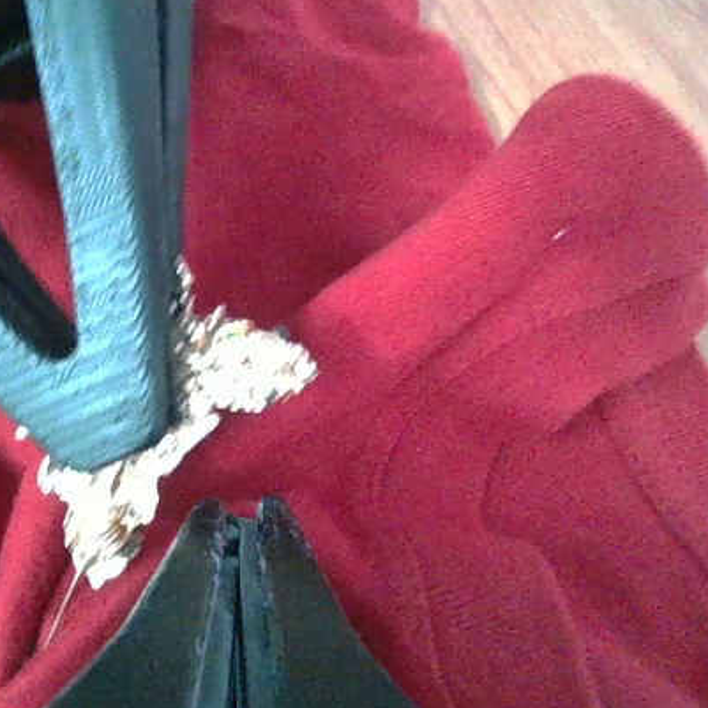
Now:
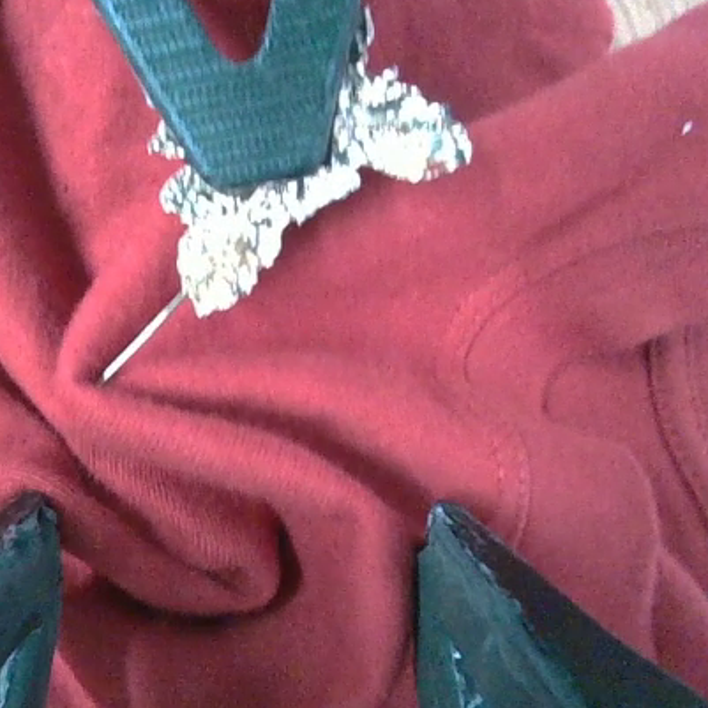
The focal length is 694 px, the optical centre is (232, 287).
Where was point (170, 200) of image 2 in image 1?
moved
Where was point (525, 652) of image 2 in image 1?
on the gripper
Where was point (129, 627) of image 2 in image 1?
out of view
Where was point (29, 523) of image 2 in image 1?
on the gripper
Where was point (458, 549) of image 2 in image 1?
on the gripper
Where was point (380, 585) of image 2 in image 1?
out of view
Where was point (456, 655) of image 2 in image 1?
on the gripper
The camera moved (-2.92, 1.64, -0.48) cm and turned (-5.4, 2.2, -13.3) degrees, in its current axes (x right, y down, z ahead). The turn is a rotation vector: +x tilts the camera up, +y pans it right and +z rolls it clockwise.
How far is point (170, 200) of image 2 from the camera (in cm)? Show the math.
Match in image 1: it moved, so can't triangulate
Depth ≈ 9.3 cm
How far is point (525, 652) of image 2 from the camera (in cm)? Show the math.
Match in image 1: it moves with the camera, so can't triangulate
Depth ≈ 6.1 cm
